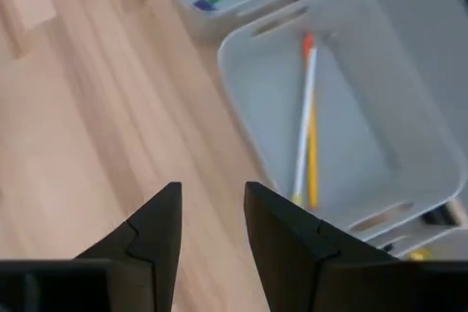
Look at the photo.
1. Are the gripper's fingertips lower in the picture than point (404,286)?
No.
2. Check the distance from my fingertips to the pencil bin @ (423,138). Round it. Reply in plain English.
Around 25cm, I'd say.
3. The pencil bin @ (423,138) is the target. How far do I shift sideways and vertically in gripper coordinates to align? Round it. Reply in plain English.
The gripper should go 19cm to the right and 4cm down.
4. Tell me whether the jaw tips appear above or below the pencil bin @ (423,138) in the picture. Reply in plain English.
The jaw tips appear below the pencil bin @ (423,138) in the picture.
